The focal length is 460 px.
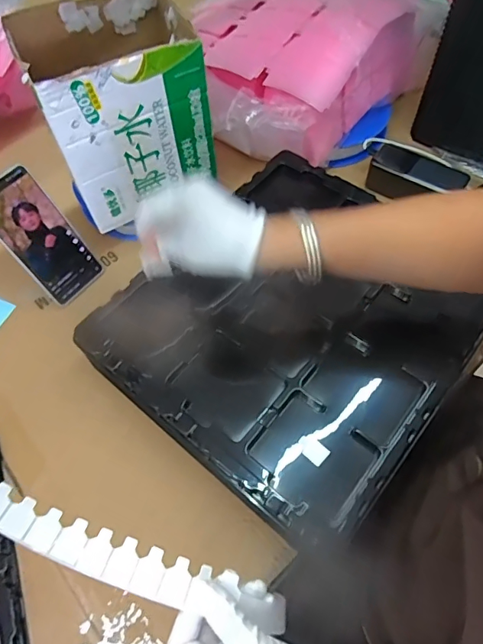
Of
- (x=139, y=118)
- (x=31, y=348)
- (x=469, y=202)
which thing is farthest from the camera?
(x=31, y=348)

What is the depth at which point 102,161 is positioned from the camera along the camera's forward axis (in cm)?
52.7

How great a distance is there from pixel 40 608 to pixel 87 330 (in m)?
0.262

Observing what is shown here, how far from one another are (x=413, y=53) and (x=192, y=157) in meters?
0.461

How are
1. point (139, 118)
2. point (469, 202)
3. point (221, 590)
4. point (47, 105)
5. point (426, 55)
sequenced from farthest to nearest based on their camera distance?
point (426, 55) → point (139, 118) → point (47, 105) → point (469, 202) → point (221, 590)

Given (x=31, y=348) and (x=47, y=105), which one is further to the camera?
(x=31, y=348)

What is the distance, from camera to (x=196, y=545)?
17.44 inches

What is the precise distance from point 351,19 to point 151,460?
2.007 feet

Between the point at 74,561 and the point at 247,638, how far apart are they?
129 millimetres

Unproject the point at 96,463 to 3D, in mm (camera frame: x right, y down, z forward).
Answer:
(-148, 144, 475)

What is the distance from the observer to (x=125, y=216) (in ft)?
1.988

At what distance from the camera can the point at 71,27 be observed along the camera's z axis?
0.528 metres

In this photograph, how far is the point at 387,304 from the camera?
1.711 ft

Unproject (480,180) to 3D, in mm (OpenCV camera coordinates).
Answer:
(361, -214, 685)

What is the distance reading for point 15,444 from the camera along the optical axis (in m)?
0.514

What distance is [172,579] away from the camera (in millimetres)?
328

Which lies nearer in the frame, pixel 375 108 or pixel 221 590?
pixel 221 590

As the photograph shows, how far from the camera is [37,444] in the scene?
50.8 cm

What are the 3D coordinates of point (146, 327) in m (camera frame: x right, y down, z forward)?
(-0.104, 0.006, 0.503)

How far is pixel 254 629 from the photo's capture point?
30.7 cm

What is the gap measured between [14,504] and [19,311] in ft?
1.110

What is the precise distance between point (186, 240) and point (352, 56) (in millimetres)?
376

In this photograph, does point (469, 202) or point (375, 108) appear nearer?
point (469, 202)
